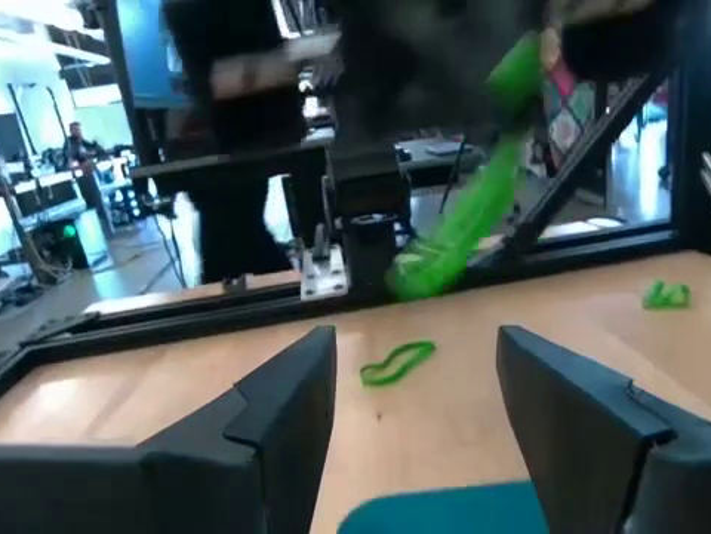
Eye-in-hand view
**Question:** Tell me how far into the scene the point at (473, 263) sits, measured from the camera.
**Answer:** 528mm.

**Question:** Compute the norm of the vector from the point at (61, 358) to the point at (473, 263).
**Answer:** 454mm.

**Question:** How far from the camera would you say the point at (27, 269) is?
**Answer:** 3735mm.

